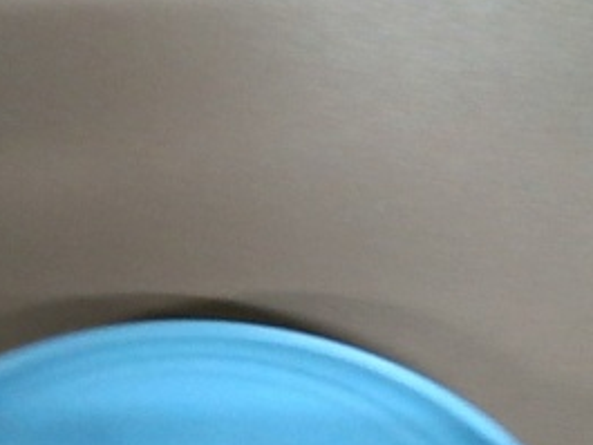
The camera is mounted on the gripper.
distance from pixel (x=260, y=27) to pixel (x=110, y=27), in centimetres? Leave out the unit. 3.1
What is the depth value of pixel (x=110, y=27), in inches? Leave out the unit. 7.1
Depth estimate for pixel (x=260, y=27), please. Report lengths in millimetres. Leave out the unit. 184
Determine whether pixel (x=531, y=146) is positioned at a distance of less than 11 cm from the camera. No.
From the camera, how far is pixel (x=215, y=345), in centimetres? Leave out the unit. 18.1
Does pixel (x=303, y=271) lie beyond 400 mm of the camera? No.
